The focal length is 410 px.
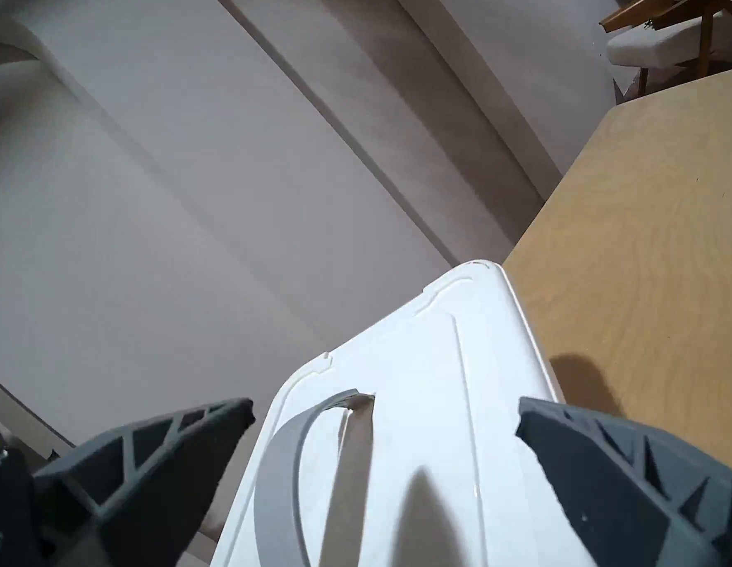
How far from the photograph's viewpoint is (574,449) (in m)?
0.08

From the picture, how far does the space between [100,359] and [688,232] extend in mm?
1442

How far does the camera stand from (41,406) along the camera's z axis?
1.11 m

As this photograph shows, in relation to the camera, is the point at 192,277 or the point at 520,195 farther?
the point at 520,195

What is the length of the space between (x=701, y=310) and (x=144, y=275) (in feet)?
4.50

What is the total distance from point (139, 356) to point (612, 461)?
1408 mm

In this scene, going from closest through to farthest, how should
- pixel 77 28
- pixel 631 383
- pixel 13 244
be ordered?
pixel 631 383, pixel 77 28, pixel 13 244

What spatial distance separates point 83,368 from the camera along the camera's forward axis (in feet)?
3.83

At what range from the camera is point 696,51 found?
159.4 cm

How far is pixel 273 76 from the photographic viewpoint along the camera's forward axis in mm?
1256

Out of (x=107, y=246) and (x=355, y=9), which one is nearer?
(x=107, y=246)

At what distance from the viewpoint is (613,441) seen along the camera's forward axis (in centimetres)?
7.7

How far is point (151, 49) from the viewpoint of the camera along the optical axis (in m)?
1.10

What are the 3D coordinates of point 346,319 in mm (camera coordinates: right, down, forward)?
(-69, 120, 1347)

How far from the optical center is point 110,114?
1.06 m

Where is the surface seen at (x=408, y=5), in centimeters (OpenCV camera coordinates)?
(17.8, -123.2, 167.9)

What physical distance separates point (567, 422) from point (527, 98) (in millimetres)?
1994
